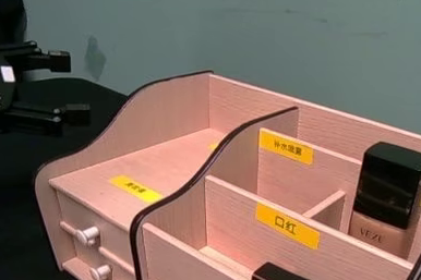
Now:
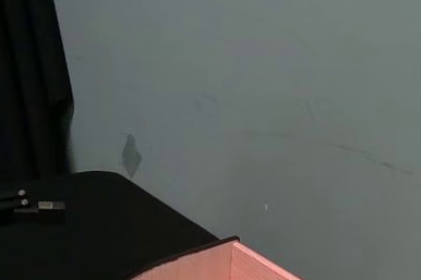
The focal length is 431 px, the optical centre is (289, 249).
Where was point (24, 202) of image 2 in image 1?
[37, 49]
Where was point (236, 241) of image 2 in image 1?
[210, 73]
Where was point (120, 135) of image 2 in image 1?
[81, 39]
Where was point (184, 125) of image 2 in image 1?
[145, 17]
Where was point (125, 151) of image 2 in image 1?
[89, 56]
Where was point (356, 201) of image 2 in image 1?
[301, 57]
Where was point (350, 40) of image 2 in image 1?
out of view
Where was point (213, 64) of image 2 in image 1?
out of view
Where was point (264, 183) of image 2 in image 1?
[224, 58]
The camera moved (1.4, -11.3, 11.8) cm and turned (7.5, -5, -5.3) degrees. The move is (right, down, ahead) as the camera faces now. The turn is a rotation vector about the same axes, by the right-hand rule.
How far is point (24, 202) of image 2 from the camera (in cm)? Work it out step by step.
In image 1: (37, 49)
Lens distortion: small
With the camera's turn undone = (37, 49) rotated by (-7.5, 5, 5.3) degrees = (111, 102)
Parallax in y = 102 - 202 = -100 px
Pixels from centre = 102 - 249 = -147 px
Depth = (focal length × move down - pixels from centre × move ahead) / parallax = (431 × (-11.3) - (-147) × 11.8) / (-100) = (-4870.3 - (-1734.6)) / (-100) = -3135.7 / (-100) = 31.4 cm
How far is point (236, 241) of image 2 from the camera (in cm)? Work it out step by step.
In image 1: (210, 73)
Lens distortion: small
With the camera's turn undone = (210, 73) rotated by (-7.5, 5, 5.3) degrees = (264, 133)
Parallax in y = 133 - 241 = -108 px
Pixels from centre = 133 - 249 = -116 px
Depth = (focal length × move down - pixels from centre × move ahead) / parallax = (431 × (-11.3) - (-116) × 11.8) / (-108) = (-4870.3 - (-1368.8)) / (-108) = -3501.5 / (-108) = 32.4 cm
